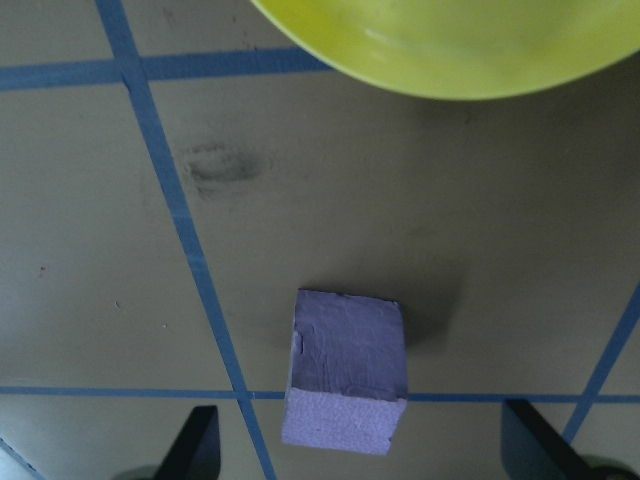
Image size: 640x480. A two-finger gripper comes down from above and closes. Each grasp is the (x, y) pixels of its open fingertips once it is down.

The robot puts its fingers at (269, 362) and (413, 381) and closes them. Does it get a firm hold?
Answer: Yes

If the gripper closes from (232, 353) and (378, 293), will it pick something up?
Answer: No

